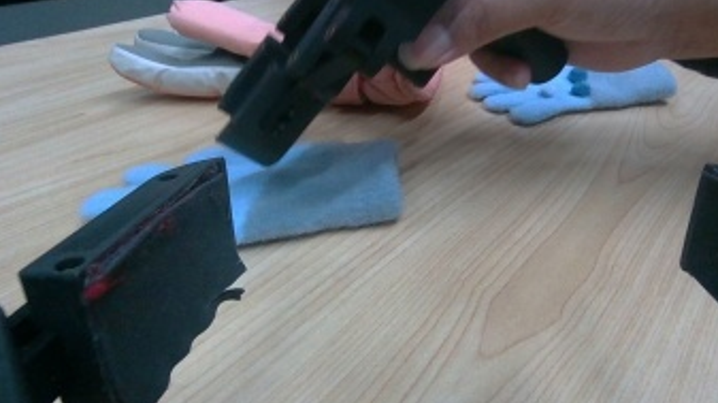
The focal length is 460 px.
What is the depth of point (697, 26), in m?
0.173
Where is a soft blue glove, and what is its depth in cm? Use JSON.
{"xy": [582, 90], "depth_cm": 29.9}
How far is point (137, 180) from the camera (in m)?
0.219
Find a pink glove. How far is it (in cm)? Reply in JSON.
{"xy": [207, 20], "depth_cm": 27.6}
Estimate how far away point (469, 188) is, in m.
0.222
